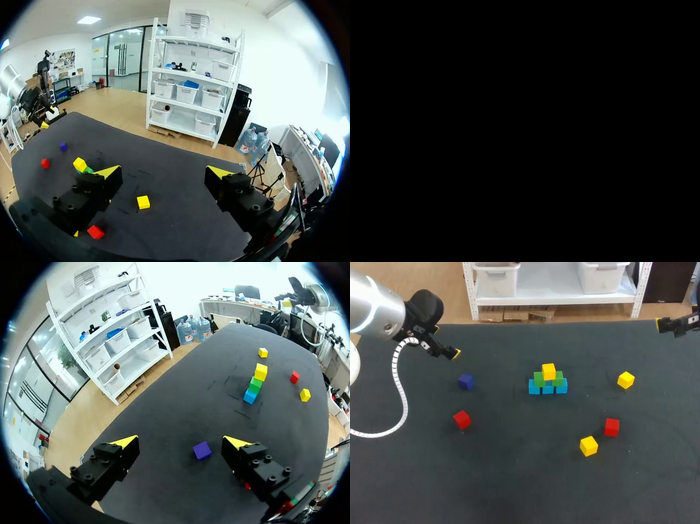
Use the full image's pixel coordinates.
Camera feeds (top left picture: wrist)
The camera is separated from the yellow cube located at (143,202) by 25.9 cm.
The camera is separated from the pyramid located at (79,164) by 25.6 cm.
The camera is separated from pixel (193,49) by 148.8 cm.
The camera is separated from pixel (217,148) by 167.2 cm.
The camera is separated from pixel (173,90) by 154.9 cm.
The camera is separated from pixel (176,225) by 23.1 cm.
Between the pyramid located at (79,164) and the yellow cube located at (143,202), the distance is 21.5 cm.
